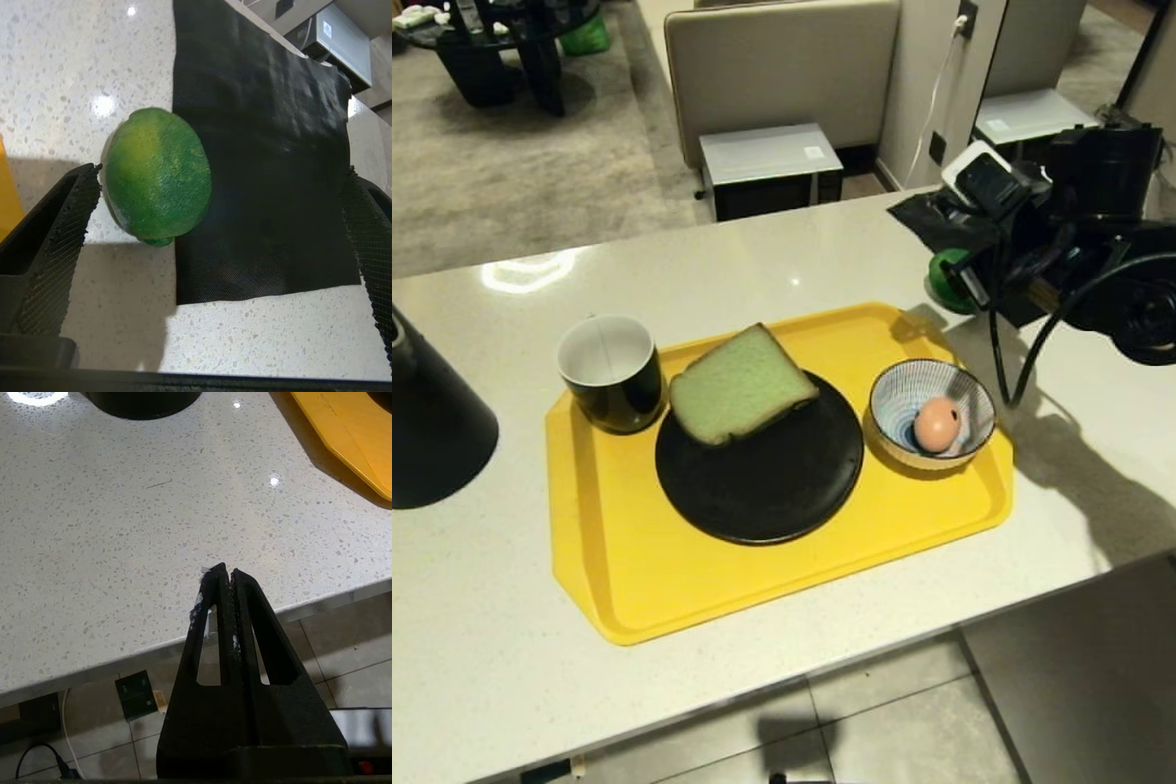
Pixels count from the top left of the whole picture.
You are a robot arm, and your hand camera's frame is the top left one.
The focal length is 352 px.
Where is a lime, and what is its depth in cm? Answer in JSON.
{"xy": [158, 175], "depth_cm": 20.3}
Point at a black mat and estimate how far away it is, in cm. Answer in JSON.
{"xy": [261, 163], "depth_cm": 34.0}
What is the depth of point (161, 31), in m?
0.30
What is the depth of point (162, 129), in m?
0.21
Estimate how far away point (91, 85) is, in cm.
25.1
